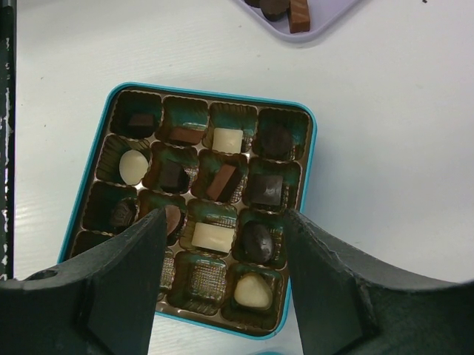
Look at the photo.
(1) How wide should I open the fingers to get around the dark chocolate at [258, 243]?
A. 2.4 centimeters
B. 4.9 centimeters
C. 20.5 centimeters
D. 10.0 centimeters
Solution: A
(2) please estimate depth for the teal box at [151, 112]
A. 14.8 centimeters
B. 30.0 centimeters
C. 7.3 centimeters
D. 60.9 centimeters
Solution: B
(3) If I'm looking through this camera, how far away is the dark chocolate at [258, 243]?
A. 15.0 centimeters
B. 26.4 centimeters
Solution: B
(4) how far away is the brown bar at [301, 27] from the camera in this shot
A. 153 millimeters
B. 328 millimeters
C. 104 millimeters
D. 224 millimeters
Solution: B
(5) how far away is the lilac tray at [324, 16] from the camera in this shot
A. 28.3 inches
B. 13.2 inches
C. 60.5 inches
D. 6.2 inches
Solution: B
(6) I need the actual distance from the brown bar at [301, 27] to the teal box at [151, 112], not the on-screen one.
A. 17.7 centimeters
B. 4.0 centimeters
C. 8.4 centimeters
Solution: A
